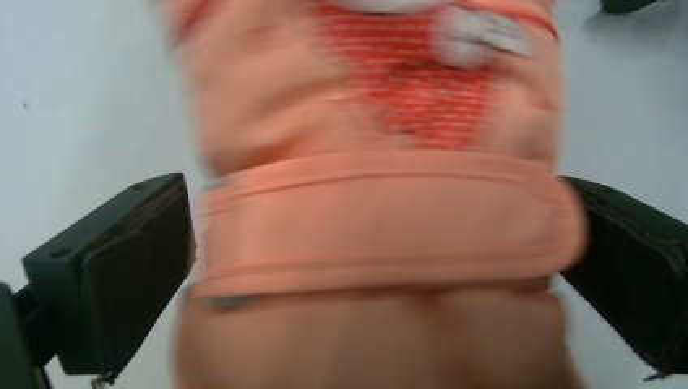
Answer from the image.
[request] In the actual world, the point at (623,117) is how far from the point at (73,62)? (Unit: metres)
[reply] About 0.257 m.
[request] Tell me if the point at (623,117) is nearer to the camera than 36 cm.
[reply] yep
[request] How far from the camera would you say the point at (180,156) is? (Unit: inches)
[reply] Approximately 6.1 in.
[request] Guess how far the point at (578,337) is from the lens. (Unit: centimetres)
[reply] The point at (578,337) sits about 13.7 cm away.
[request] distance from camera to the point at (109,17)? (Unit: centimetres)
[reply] Around 17.2 cm.
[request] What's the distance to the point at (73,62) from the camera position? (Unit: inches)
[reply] The point at (73,62) sits about 6.6 in away.
